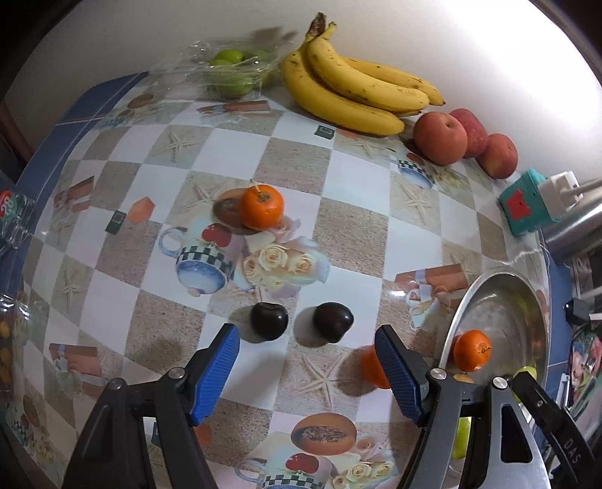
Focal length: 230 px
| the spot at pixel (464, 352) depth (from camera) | 15.8 centimeters |
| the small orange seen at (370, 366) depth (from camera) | 14.8 centimeters |
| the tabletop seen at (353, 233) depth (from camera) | 19.8 centimeters |
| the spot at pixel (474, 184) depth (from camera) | 25.4 centimeters |
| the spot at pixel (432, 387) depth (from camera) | 6.5 centimeters |
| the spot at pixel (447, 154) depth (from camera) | 21.8 centimeters |
